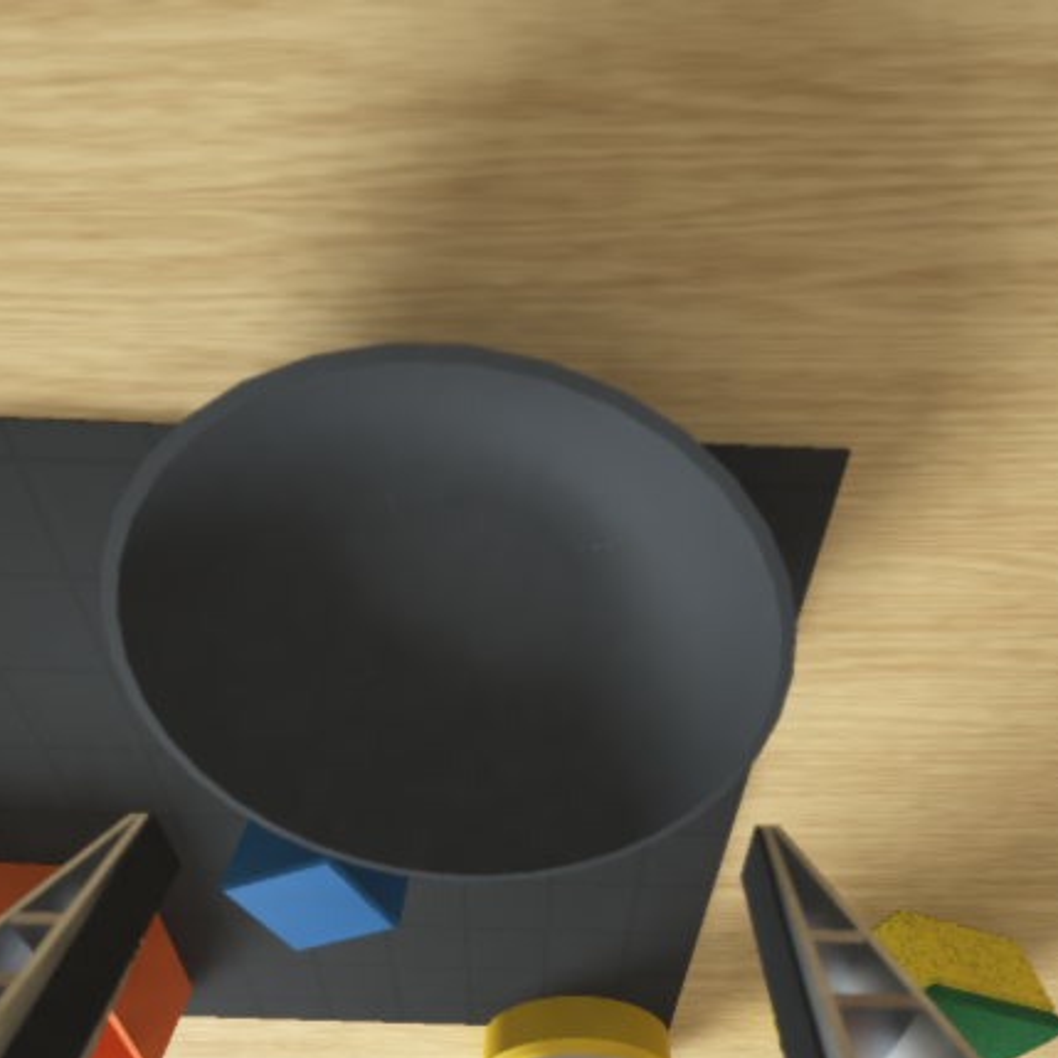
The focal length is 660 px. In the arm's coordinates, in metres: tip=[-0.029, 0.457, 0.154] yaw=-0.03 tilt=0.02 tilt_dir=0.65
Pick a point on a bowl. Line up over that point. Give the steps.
Bowl: pixel (447, 612)
Spot straight below the gripper: (488, 602)
Gap right in the image ≈ -0.011 m
Gap up in the image ≈ -0.002 m
Image right, in the arm's axes = (cos(yaw), sin(yaw)) = (cos(-0.03), sin(-0.03)) = (1.000, -0.030)
Image up, in the arm's axes = (-sin(yaw), cos(yaw)) = (0.030, 1.000)
Move = gap right × image right + gap up × image up = -0.011 × (1.000, -0.030) + (-0.002) × (0.030, 1.000) = (-0.011, -0.002) m
New position = tip + move = (-0.029, 0.457) + (-0.011, -0.002) = (-0.040, 0.455) m
Distance to move = √((-0.011)² + (-0.002)²) = 0.011 m
Lined up before moving (within 0.02 m)? 0.011 < 0.02, so yes
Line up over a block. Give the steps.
Block: pixel (309, 891)
Spot straight below the gripper: (488, 602)
Gap right in the image ≈ -0.052 m
Gap up in the image ≈ -0.077 m
Image right, in the arm's axes = (cos(yaw), sin(yaw)) = (cos(-0.03), sin(-0.03)) = (1.000, -0.030)
Image up, in the arm's axes = (-sin(yaw), cos(yaw)) = (0.030, 1.000)
Move = gap right × image right + gap up × image up = -0.052 × (1.000, -0.030) + (-0.077) × (0.030, 1.000) = (-0.054, -0.075) m
New position = tip + move = (-0.029, 0.457) + (-0.054, -0.075) = (-0.083, 0.382) m
Distance to move = √((-0.054)² + (-0.075)²) = 0.092 m
Lined up before moving (within 0.02 m)? 0.092 ≥ 0.02, so no
